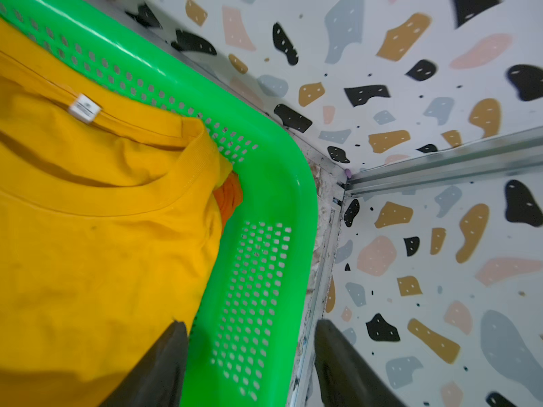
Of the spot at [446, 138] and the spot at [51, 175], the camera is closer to the spot at [51, 175].
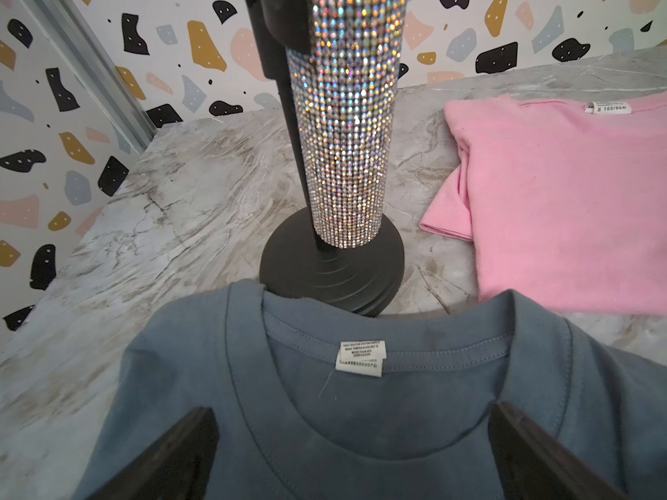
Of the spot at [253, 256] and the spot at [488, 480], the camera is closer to the spot at [488, 480].
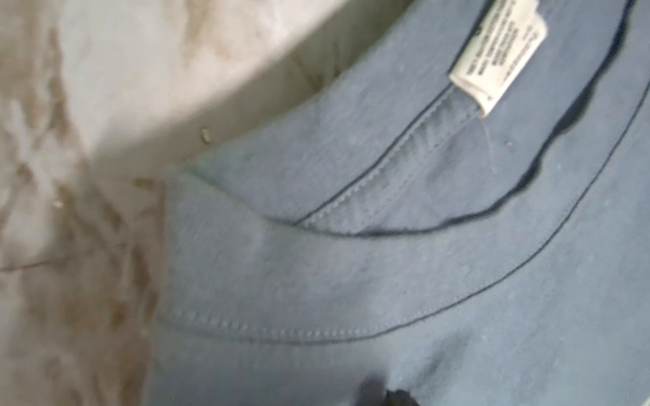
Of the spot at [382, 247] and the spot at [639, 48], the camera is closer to the spot at [382, 247].
